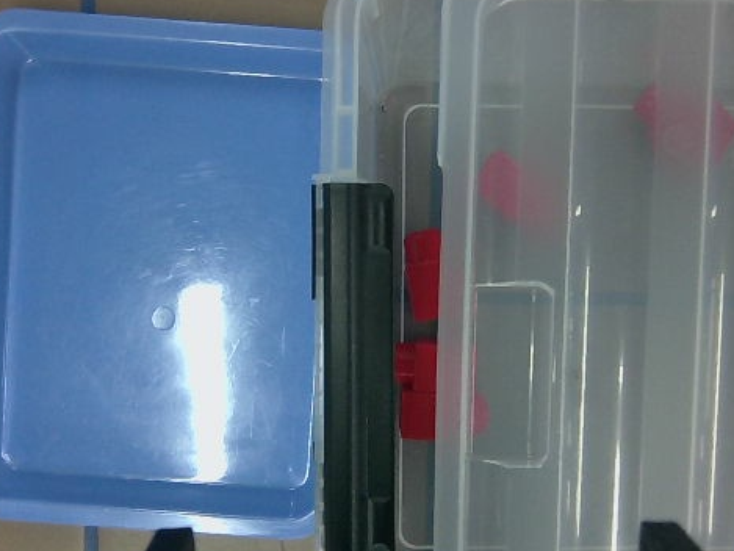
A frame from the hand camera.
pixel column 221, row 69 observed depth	486 millimeters
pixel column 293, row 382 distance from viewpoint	501 millimeters
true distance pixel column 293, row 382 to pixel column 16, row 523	219 millimeters
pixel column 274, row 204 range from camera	496 millimeters
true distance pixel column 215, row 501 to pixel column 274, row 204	207 millimeters
